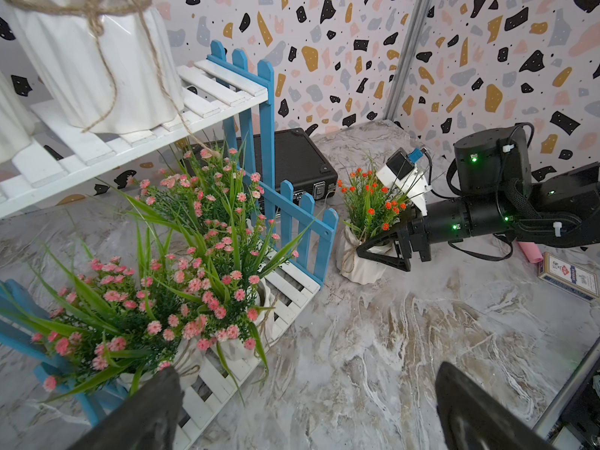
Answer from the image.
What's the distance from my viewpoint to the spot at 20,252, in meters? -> Its depth is about 0.439 m.
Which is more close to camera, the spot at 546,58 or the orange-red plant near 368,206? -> The orange-red plant near 368,206 is nearer.
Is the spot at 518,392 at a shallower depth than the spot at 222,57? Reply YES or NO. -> NO.
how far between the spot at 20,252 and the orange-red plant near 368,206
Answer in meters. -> Around 0.582 m, point to point.
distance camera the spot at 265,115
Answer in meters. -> The spot at 265,115 sits about 0.314 m away.
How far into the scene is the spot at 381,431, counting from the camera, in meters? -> Maybe 0.311 m.
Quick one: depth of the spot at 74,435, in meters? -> 0.294 m, roughly.
